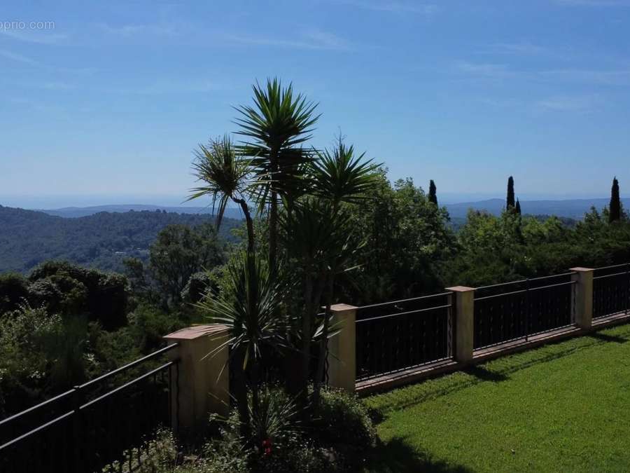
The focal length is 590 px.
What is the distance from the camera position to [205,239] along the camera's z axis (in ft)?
178

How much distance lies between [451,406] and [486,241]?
21.9 m

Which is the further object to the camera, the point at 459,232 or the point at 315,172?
the point at 459,232

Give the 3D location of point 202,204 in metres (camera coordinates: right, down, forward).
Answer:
(-1.11, -0.31, 5.93)

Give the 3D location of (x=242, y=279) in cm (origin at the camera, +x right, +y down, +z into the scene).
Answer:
(-62, 37, 510)

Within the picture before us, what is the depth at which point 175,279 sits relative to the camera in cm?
5301

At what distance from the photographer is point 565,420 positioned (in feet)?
19.4

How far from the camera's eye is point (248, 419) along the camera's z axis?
5213mm

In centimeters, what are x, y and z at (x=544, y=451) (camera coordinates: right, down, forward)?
(208, 195, 520)

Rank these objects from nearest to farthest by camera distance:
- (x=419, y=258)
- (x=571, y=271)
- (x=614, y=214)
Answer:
(x=571, y=271)
(x=419, y=258)
(x=614, y=214)

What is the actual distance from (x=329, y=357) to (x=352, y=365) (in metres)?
0.31

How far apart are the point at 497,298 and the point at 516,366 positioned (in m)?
1.87

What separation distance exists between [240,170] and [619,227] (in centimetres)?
1432

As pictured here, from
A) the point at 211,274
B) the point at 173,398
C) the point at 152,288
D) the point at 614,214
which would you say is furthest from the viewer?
the point at 152,288

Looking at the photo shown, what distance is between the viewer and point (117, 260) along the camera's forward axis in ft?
225

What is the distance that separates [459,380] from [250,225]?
3832 mm

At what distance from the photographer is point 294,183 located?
573cm

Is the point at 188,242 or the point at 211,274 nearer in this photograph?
the point at 211,274

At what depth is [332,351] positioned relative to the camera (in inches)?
274

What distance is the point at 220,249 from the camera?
176 feet

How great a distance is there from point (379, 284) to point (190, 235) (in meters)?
46.1

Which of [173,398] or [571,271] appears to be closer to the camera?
[173,398]

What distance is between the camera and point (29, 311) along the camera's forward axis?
9.08 metres
